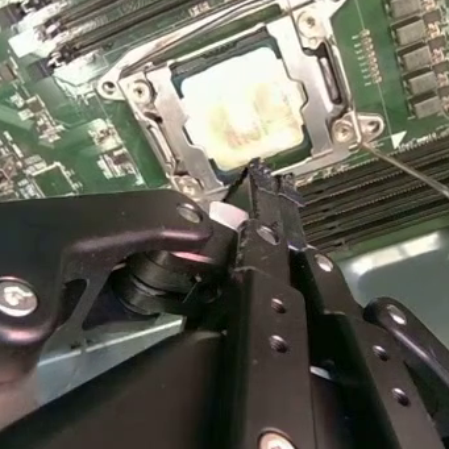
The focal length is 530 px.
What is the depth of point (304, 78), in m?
0.20
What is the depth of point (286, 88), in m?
0.20
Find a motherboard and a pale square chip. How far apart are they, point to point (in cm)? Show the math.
Motherboard: at (66, 53), depth ~ 19.9 cm
Pale square chip: at (242, 104), depth ~ 20.5 cm
Gap in the image plane ~ 7.0 cm
Depth gap = 20.5 - 19.9 = 0.6 cm
Total distance = sqrt(gap in the image plane**2 + depth gap**2) = sqrt(7.0**2 + 0.6**2) = 7.0 cm
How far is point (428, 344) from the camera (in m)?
0.11
